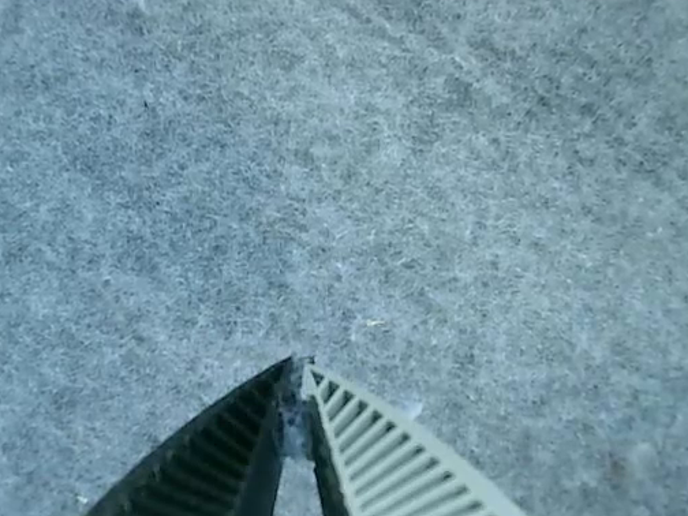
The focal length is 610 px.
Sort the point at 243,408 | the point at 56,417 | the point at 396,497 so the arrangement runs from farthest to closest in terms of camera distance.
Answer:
the point at 56,417 > the point at 243,408 > the point at 396,497

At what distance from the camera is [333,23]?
0.562 ft

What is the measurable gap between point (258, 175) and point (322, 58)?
3.6 centimetres

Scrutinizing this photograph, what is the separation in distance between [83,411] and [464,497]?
0.115m

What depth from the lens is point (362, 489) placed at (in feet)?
0.300

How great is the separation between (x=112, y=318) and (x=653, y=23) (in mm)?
166

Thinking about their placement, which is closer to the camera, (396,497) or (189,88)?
(396,497)

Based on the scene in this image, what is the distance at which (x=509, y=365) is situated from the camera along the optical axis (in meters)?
0.165

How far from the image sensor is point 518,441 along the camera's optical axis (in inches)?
6.41

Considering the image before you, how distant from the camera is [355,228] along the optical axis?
16.7cm

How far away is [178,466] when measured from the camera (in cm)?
9.4

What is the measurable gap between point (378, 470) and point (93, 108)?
12.8cm

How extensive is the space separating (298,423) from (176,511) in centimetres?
3.9

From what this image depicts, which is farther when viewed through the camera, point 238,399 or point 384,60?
point 384,60

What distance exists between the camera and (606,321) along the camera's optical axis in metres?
0.166

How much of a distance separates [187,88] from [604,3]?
11.5cm

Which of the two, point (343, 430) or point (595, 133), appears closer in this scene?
point (343, 430)

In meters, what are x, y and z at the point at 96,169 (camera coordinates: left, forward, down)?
(0.067, 0.168, -0.024)

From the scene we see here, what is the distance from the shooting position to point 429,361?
164 mm

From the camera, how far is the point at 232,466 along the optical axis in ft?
0.320

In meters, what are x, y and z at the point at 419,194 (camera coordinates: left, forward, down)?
(-0.020, 0.168, -0.017)

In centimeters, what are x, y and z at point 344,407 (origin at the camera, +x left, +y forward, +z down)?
(0.0, 11.6, 2.8)

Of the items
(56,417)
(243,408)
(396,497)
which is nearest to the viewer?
(396,497)
